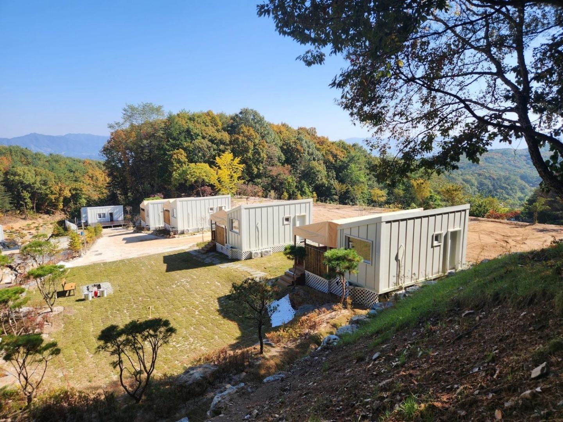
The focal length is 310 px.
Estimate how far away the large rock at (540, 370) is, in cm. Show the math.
Edge pixels: (530, 377), (548, 366)
True size: about 18.8 cm
Size in pixels = sqrt((548 - 530)^2 + (377 - 366)^2) = 21 px
Distance from the camera = focal length * true size / size in pixels = 310 * 18.8 / 21 = 277.5 cm
